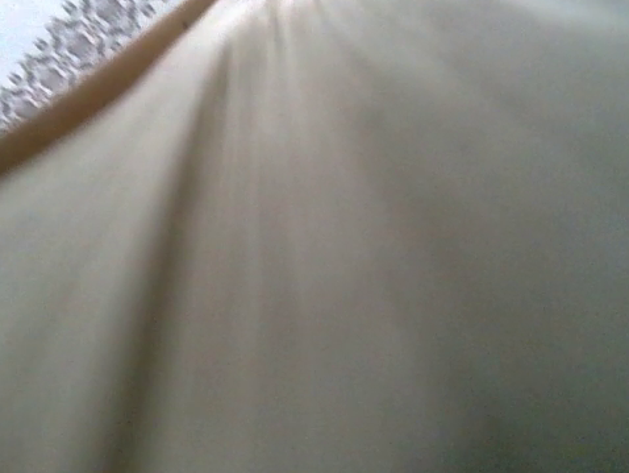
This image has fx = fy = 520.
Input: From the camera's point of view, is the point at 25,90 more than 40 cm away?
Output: Yes
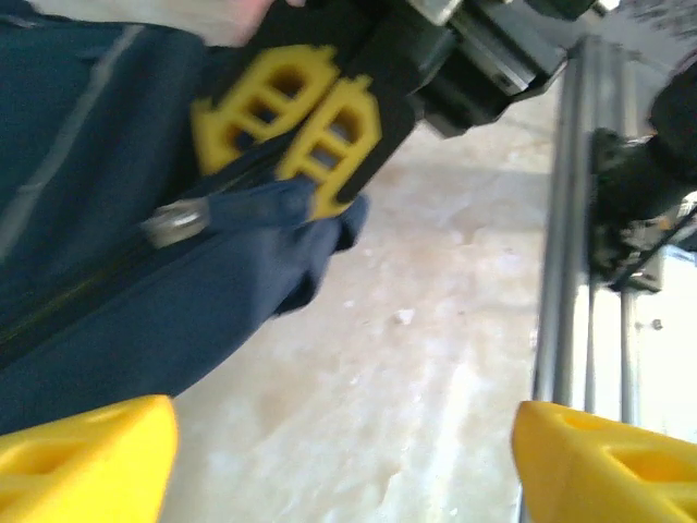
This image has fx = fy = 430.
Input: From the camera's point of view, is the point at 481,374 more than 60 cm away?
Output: No
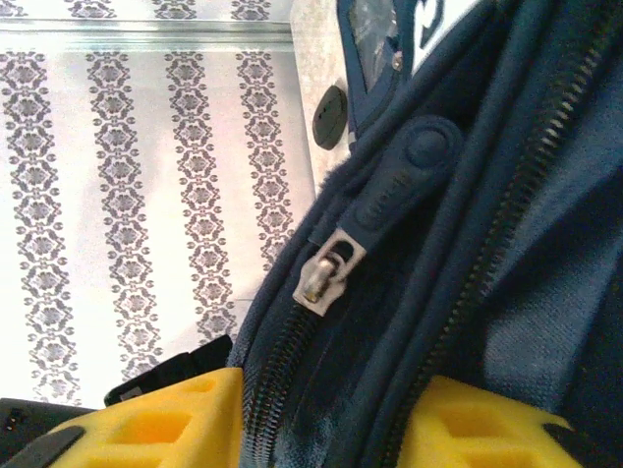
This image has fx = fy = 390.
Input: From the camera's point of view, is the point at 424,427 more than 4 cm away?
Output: Yes
